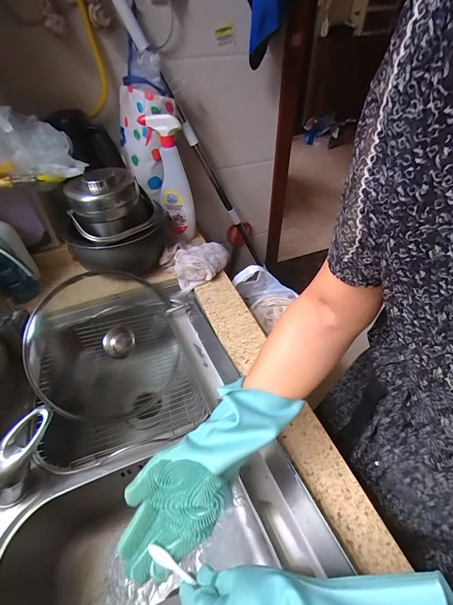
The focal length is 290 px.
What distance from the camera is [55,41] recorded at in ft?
2.16

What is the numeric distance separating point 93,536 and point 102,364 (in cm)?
34.3

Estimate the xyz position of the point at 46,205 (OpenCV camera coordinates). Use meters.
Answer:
(-0.416, -0.224, 0.678)

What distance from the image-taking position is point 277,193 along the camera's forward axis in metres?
1.31

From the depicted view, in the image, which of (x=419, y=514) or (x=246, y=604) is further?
(x=419, y=514)

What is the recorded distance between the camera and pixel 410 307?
0.751 feet

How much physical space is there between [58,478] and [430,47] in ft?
2.07

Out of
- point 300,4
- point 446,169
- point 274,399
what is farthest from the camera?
point 300,4

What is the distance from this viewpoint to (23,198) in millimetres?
647

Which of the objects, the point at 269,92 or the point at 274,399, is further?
the point at 269,92

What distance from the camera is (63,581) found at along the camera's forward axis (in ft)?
1.66

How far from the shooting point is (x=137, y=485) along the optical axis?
0.36m

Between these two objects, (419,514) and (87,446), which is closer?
(419,514)

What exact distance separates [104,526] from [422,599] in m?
0.52

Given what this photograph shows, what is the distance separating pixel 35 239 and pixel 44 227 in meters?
0.04

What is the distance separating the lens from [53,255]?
29.75 inches

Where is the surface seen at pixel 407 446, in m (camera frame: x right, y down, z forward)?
(0.206, 0.164, 0.335)

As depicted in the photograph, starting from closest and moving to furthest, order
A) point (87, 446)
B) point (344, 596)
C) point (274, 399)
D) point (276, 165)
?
point (344, 596)
point (274, 399)
point (87, 446)
point (276, 165)

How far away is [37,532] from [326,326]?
561 millimetres

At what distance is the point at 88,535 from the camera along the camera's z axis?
518 millimetres

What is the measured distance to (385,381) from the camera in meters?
0.35

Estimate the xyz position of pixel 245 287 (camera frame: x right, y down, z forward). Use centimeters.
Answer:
(5.2, -4.1, 79.6)

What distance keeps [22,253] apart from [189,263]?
40.5 cm
